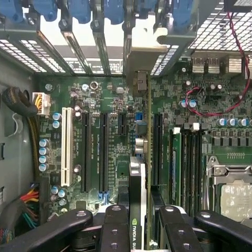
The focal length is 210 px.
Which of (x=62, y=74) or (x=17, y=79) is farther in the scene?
(x=62, y=74)

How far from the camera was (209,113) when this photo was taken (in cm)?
24.3

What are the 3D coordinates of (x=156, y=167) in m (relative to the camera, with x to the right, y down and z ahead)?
(0.036, 0.048, 0.238)

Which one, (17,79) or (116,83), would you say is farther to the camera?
(116,83)

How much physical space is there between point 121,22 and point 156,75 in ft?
0.35

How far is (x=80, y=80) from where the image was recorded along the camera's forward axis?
241mm

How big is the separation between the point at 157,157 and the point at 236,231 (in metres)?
0.16

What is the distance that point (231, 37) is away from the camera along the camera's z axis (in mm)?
177

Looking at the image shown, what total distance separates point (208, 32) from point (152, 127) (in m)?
0.11

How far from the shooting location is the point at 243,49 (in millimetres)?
204

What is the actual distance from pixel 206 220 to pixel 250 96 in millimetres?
207

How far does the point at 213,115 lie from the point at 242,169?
72 millimetres

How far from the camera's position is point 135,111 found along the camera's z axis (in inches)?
9.50

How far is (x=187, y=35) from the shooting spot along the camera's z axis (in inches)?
5.27

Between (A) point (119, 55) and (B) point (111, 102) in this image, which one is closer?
(A) point (119, 55)

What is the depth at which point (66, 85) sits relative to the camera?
0.24 meters

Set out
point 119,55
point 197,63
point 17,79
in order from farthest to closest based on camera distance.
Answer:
point 197,63, point 17,79, point 119,55

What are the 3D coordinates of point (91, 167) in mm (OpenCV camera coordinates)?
(-39, 47, 237)

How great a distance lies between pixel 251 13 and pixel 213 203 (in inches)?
7.62

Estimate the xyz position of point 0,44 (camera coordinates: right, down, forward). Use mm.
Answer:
(-92, -60, 152)

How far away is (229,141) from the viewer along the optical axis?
0.785 ft

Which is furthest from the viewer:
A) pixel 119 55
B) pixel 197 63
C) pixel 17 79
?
pixel 197 63

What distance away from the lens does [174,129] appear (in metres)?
0.22
